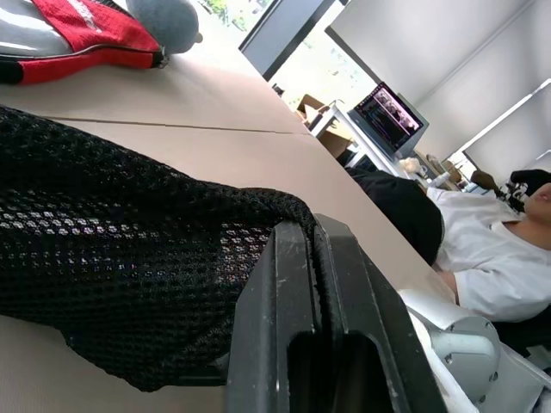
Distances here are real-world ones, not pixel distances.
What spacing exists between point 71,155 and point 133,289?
5.1 cm

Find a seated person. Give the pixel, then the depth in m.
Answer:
[492, 259], 0.902 m

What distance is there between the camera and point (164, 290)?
0.386ft

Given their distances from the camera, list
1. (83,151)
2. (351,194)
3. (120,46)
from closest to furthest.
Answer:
(83,151), (120,46), (351,194)

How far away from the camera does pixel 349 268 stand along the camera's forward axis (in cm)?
6.9

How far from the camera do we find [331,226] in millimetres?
85

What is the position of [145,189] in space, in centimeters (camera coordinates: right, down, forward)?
(-4.4, -0.7, 11.5)

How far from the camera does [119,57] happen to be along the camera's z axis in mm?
313

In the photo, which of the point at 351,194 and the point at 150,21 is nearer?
the point at 150,21

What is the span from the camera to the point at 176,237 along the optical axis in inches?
4.68

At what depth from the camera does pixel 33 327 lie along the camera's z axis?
141mm

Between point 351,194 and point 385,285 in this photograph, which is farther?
point 351,194

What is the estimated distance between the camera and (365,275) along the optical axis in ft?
0.224

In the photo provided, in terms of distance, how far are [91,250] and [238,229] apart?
5.7cm

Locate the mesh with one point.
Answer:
[129,274]

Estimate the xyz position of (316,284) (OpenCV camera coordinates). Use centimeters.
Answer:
(0.8, 1.5, 6.9)

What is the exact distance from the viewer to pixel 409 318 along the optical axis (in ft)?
0.206

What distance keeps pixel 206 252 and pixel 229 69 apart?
1.740 ft

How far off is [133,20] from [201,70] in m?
0.141
